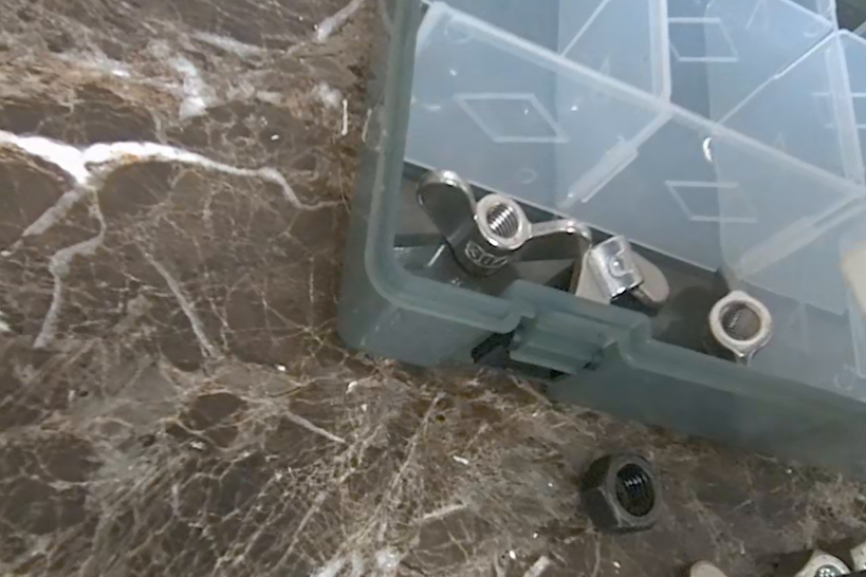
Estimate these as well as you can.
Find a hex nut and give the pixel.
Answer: column 736, row 321
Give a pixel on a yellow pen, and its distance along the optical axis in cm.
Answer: I can't find the yellow pen in this picture.
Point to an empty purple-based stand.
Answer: This photo doesn't show any empty purple-based stand.
